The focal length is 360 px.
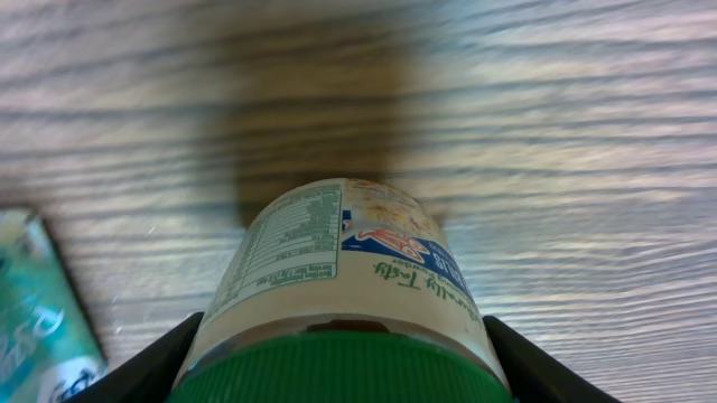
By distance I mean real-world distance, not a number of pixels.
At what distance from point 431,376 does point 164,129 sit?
93 millimetres

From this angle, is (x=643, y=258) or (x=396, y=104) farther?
(x=643, y=258)

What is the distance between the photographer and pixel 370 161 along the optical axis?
108 millimetres

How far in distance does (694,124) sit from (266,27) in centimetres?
12.4

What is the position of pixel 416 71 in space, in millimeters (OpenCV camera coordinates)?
(16, -34, 97)

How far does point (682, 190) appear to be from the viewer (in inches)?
4.50

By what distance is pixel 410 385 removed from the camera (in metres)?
0.054

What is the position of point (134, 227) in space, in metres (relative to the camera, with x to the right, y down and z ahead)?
(-0.070, 0.009, 0.115)

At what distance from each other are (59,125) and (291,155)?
65 millimetres

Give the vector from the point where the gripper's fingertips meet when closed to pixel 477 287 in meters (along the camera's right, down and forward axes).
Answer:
(0.044, -0.004, 0.035)

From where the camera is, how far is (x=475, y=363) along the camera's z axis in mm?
65

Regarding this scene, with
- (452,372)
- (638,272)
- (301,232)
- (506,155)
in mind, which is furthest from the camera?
(638,272)

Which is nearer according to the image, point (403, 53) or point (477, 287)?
point (403, 53)

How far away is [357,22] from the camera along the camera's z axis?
9.1 cm

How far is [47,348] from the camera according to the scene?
11.2 centimetres

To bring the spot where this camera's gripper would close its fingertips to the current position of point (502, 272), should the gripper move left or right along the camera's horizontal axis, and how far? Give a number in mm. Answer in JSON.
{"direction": "right", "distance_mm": 52}

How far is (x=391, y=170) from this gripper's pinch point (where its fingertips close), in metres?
0.047

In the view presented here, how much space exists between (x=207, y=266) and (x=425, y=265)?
0.259ft

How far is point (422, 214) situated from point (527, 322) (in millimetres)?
70

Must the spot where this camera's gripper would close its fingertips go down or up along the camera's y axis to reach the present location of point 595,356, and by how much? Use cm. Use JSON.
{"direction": "down", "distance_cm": 2.9}

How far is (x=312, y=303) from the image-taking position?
0.213 ft

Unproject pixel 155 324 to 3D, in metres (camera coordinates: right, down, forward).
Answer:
(-0.074, 0.046, 0.133)

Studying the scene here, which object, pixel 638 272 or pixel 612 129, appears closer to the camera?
pixel 612 129

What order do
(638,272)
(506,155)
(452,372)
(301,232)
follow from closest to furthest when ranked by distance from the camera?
(452,372) < (301,232) < (506,155) < (638,272)

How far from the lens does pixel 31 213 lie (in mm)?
111

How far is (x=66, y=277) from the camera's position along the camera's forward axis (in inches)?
4.84

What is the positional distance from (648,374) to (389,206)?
0.146 m
